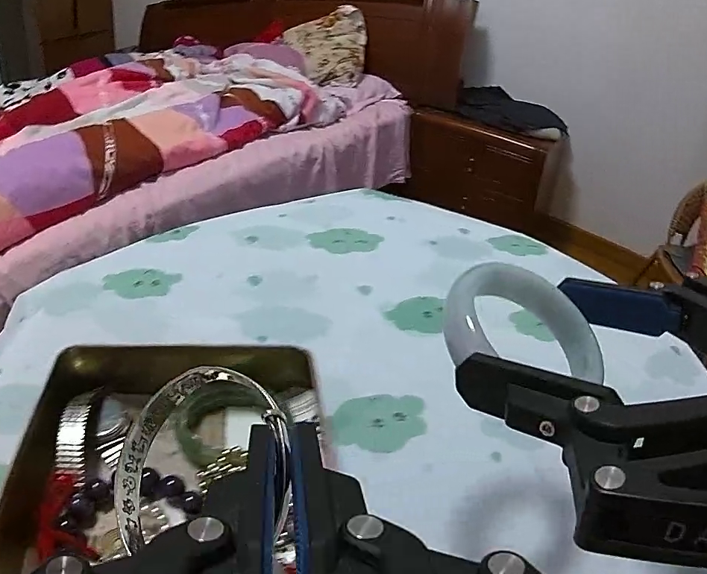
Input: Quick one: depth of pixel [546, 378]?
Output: 4.8 inches.
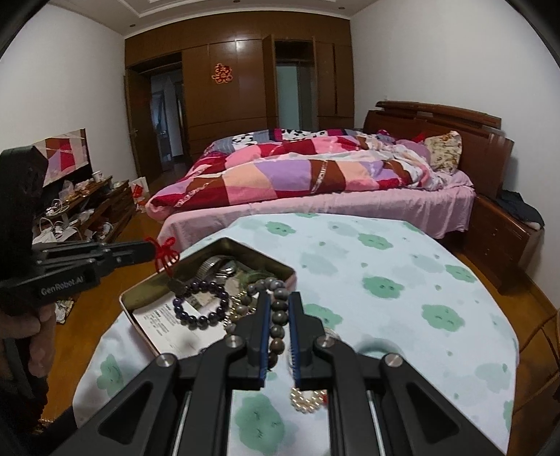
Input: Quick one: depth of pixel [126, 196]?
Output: 76.0 inches.
